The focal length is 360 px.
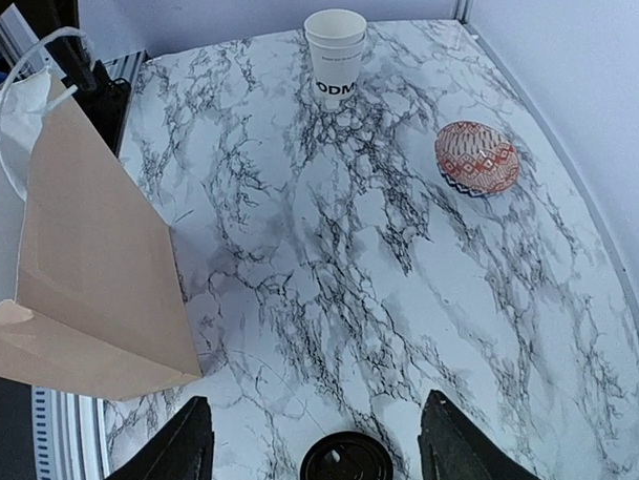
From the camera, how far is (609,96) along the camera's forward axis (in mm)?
380

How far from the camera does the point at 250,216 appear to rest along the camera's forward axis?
1.492 feet

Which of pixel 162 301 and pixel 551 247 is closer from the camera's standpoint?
pixel 162 301

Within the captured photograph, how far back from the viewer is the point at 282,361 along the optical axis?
0.373m

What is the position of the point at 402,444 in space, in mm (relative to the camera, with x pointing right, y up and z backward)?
(86, -212, -328)

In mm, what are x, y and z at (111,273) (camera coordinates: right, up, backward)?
(-149, -25, -231)

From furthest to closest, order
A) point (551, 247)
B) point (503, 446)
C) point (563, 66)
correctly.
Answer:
point (563, 66) > point (551, 247) > point (503, 446)

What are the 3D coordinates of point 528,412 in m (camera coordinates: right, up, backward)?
(0.237, -0.196, -0.332)

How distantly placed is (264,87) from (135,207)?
0.345 m

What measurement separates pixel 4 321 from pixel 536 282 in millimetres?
511

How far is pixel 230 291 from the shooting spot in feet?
1.347

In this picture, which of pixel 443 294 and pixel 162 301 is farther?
pixel 443 294

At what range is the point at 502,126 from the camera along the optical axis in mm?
521

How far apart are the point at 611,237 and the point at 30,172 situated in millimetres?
660

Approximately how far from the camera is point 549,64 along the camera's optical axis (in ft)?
1.602

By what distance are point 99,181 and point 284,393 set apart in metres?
0.272

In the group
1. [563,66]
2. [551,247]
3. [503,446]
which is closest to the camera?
[503,446]

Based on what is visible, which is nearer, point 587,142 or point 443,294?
point 443,294

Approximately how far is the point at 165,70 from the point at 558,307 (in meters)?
0.770

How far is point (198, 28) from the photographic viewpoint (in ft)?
2.147

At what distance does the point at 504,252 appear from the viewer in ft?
1.384

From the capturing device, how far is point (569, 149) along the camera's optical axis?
0.496m
